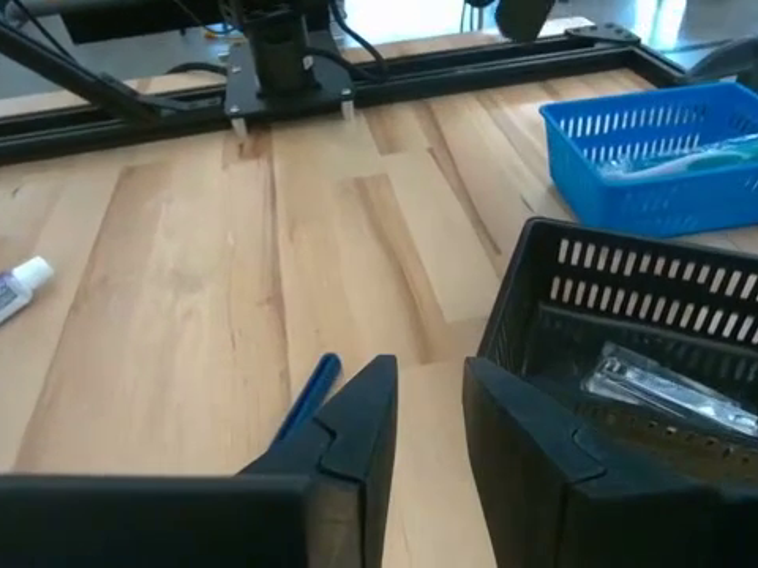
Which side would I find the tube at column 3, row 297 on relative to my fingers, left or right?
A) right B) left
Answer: B)
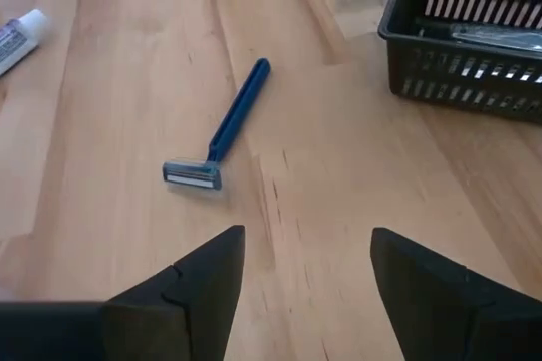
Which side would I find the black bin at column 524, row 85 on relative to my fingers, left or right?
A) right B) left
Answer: A)
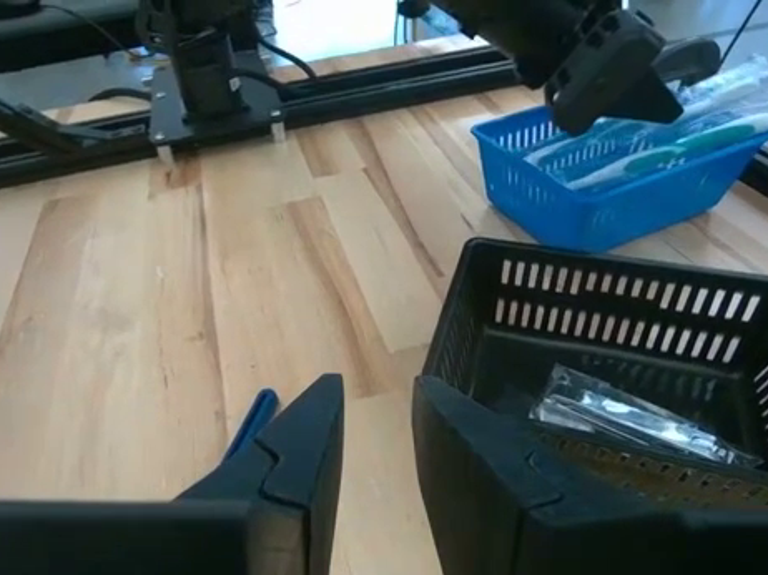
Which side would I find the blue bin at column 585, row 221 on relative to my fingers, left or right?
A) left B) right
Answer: B)
